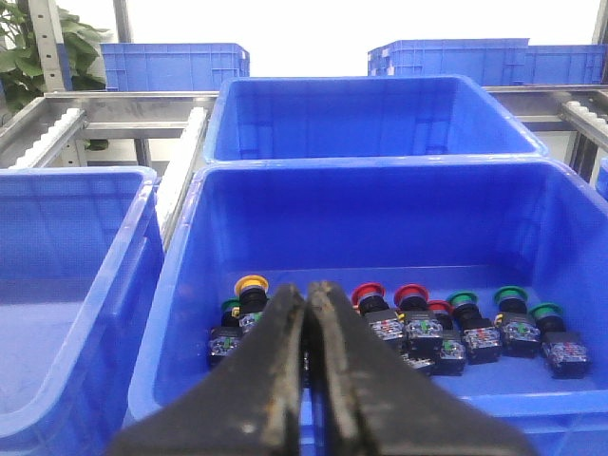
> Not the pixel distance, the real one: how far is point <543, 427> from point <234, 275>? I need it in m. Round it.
0.40 m
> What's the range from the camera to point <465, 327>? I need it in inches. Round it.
20 in
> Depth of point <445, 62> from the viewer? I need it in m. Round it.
1.52 m
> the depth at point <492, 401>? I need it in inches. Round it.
11 in
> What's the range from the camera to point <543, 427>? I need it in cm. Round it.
29 cm
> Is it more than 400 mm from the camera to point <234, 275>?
Yes
